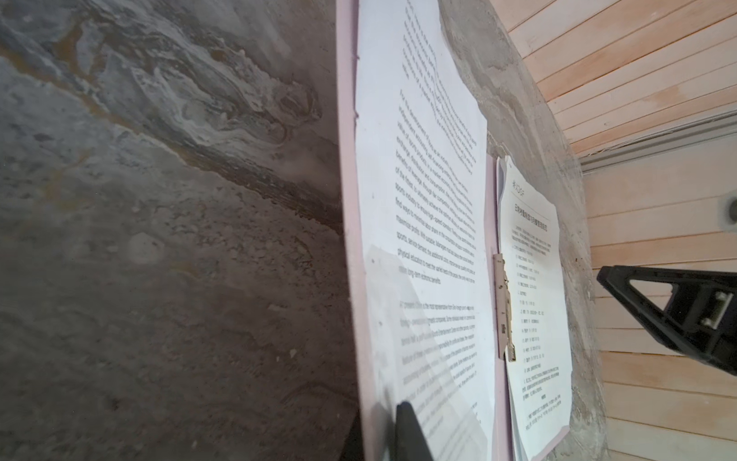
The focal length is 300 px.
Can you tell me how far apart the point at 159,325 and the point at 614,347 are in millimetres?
892

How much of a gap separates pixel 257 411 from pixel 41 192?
9.9 centimetres

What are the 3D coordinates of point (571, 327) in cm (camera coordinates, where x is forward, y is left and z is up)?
(48.5, -34.3, -15.3)

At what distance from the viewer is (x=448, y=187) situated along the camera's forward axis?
21.4cm

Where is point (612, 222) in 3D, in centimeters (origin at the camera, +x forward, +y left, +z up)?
(73.3, -61.7, 1.7)

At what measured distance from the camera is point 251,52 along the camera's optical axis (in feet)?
0.493

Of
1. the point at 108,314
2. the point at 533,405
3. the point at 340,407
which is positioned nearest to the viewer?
the point at 108,314

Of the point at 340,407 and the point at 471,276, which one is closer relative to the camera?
the point at 340,407

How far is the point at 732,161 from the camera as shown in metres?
0.604

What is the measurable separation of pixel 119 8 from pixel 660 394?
952 mm

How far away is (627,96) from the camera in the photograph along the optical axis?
589mm

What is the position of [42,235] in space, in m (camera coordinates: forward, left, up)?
(0.093, 0.094, -0.002)

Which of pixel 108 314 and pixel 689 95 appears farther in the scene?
pixel 689 95

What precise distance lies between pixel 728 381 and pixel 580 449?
0.391m

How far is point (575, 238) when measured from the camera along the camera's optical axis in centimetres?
59.3

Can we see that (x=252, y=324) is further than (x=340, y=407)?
No

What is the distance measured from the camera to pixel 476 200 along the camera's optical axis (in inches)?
10.36

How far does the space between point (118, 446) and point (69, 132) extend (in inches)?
3.65

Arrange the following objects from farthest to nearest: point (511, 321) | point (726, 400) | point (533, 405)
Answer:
point (726, 400), point (533, 405), point (511, 321)

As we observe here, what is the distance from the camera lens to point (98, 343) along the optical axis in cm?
9.7

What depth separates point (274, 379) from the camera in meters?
0.131

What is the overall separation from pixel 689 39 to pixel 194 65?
0.721 metres

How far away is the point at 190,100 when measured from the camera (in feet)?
0.418
